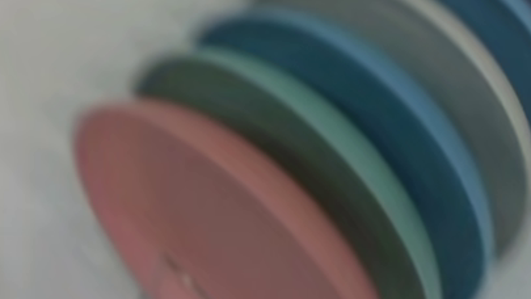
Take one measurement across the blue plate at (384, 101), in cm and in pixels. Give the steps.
Real size: about 14.6 cm
Edge pixels: (261, 10), (489, 260)
Apparent size = sqrt((489 - 261)^2 + (260 - 10)^2) = 338 px
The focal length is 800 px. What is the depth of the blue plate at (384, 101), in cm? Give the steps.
Distance = focal length * real size / apparent size = 800 * 14.6 / 338 = 34.6 cm
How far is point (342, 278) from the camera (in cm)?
30.5
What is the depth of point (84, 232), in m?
0.491
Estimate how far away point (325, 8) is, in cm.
35.2
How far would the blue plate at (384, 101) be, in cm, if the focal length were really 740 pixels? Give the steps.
Distance = focal length * real size / apparent size = 740 * 14.6 / 338 = 32.0 cm
